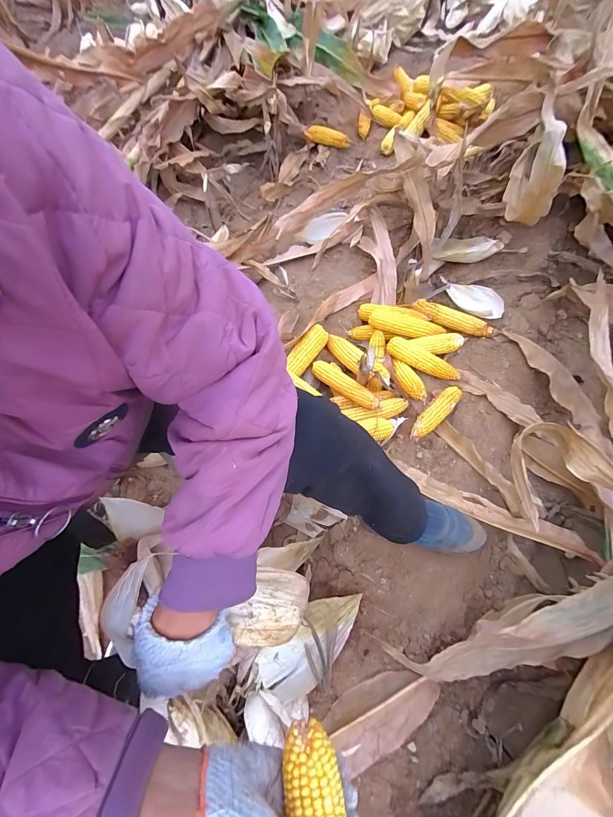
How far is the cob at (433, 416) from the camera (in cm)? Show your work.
Opposite edges: (459, 388), (411, 438)
Real size ≈ 15.8 cm
Size in pixels = sqrt((459 - 411)^2 + (438 - 388)^2) = 69 px
Focal length ≈ 320 px
Depth = focal length * real size / size in pixels = 320 * 15.8 / 69 = 73.3 cm
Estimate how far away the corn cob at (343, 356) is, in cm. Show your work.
Opposite edges: (327, 341), (360, 363)
Real size ≈ 10.5 cm
Size in pixels = sqrt((360 - 327)^2 + (363 - 341)^2) = 40 px
Depth = focal length * real size / size in pixels = 320 * 10.5 / 40 = 84.0 cm
